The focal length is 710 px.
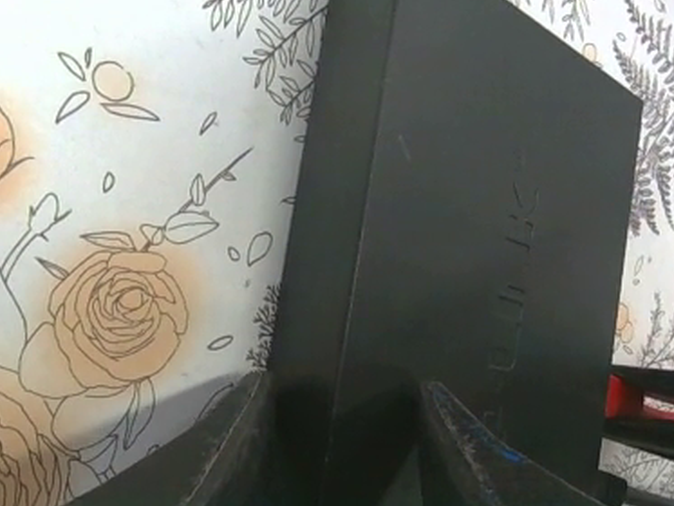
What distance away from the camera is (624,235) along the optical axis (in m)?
0.203

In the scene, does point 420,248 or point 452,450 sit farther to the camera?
point 420,248

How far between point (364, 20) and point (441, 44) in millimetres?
17

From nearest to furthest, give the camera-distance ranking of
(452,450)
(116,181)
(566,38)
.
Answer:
(452,450) → (116,181) → (566,38)

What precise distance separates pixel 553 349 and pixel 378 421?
0.204 feet

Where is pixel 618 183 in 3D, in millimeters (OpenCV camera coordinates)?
(80, -20, 201)

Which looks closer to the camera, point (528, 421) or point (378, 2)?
point (378, 2)

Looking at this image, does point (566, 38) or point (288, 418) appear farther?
point (566, 38)

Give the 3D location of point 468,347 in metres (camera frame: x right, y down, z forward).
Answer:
(0.030, 0.022, 0.160)

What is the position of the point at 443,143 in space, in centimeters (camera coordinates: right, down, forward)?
(2.3, -2.3, 15.5)

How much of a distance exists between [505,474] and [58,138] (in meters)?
0.097

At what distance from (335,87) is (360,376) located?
63 millimetres

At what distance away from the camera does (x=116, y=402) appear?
0.137 meters

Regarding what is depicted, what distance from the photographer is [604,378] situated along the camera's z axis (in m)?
0.196

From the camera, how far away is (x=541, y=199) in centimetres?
17.7

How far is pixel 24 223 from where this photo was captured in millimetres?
127

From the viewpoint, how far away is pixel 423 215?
0.151 metres

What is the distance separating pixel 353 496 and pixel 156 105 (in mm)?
87

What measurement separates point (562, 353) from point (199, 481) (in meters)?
0.123

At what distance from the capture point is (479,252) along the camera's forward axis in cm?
16.2

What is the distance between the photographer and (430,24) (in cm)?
15.4

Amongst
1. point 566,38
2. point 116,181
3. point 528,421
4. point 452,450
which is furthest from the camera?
point 566,38

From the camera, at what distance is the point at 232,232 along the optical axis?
0.504ft
